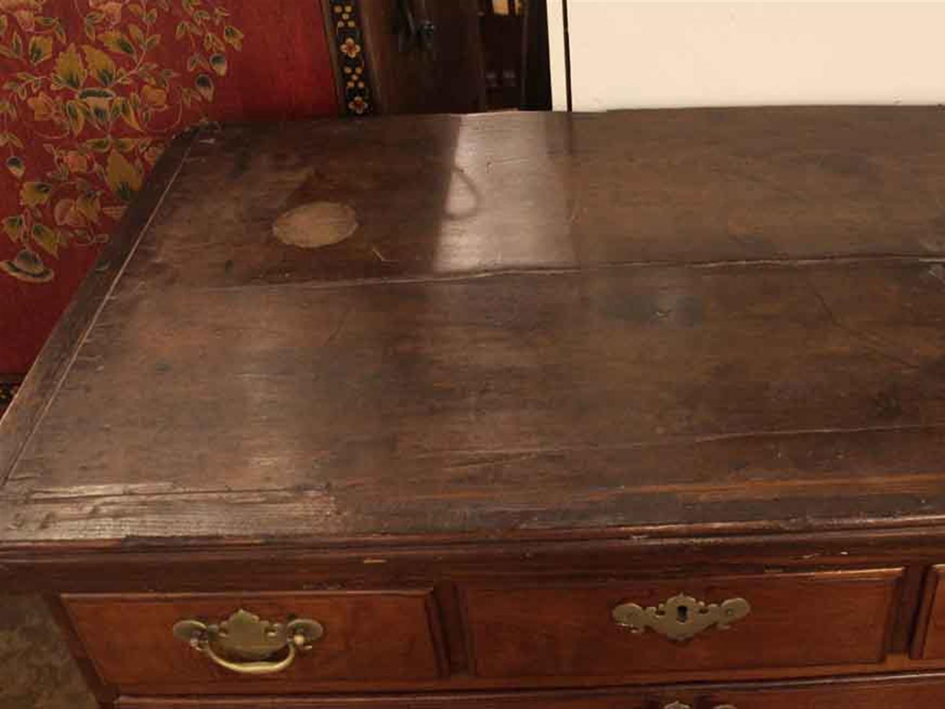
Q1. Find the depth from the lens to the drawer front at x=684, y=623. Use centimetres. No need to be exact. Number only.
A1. 128

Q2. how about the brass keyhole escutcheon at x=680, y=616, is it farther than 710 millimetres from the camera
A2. yes

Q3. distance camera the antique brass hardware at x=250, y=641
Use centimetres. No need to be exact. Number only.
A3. 128

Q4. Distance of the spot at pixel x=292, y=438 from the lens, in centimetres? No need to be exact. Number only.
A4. 124

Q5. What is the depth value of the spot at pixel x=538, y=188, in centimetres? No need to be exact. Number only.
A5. 151

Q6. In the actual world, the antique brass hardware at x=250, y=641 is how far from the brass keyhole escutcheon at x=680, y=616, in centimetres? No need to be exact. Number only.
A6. 31

